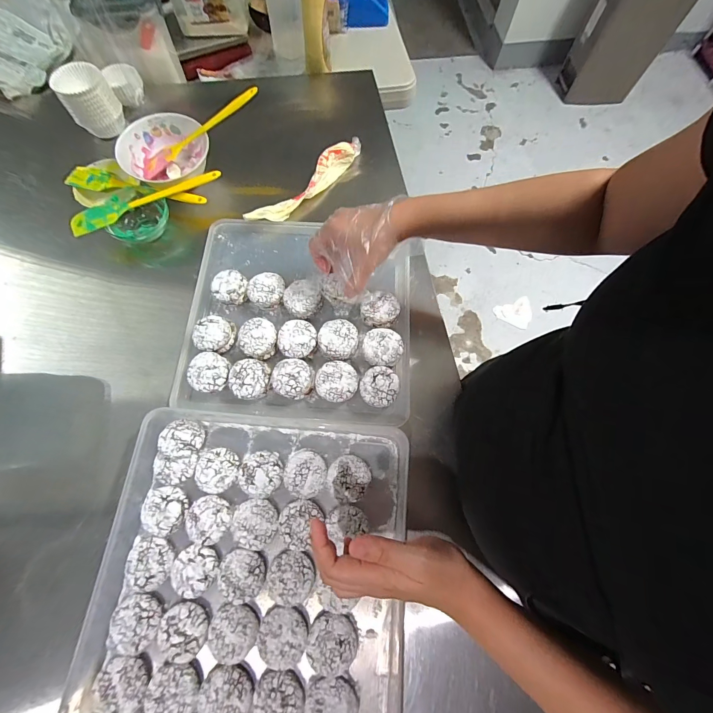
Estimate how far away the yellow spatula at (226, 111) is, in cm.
50.9
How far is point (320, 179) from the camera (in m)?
0.511
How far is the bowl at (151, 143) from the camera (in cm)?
52.1
